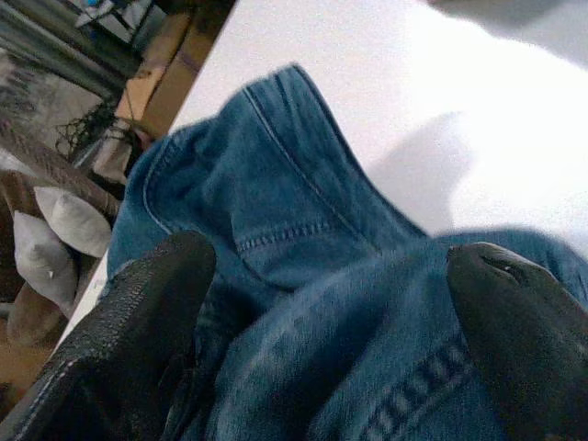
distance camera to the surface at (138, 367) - 6.2 centimeters.
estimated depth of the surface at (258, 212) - 20.3 centimeters.
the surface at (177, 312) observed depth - 7.6 centimeters.
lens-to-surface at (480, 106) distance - 24.3 centimeters.
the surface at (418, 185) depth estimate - 25.2 centimeters.
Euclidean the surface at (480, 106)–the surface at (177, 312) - 24.0 centimeters.
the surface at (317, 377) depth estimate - 11.3 centimeters.
